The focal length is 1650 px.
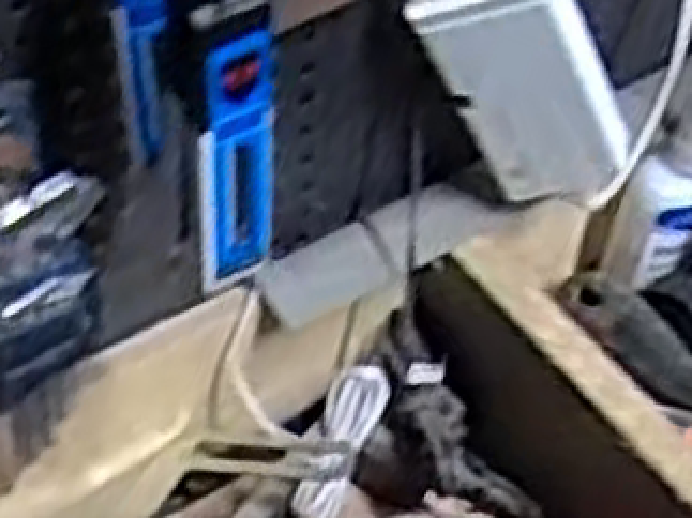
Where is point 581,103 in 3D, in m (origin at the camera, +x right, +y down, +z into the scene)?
(0.092, -0.061, 0.653)

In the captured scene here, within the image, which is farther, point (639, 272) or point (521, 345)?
point (639, 272)

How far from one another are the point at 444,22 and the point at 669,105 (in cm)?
18.2

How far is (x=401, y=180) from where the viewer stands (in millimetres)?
703

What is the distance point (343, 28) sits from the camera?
611 millimetres

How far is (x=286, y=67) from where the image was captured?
0.63 meters

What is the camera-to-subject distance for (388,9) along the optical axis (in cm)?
60.9

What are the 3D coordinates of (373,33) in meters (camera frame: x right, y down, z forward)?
(0.010, -0.083, 0.613)

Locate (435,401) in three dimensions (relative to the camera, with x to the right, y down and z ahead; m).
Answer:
(0.039, 0.062, 0.717)

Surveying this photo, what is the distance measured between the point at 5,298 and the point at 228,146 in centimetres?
9.9

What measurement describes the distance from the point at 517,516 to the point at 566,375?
0.287ft

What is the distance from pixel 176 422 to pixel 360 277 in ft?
0.34

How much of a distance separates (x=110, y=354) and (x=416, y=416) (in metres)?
0.14

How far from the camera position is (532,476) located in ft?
2.35

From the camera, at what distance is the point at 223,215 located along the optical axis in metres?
0.52

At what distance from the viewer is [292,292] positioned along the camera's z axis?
0.68m

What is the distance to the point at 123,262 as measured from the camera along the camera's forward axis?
2.128 ft

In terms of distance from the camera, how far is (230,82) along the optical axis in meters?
0.47

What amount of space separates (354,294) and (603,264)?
170 mm
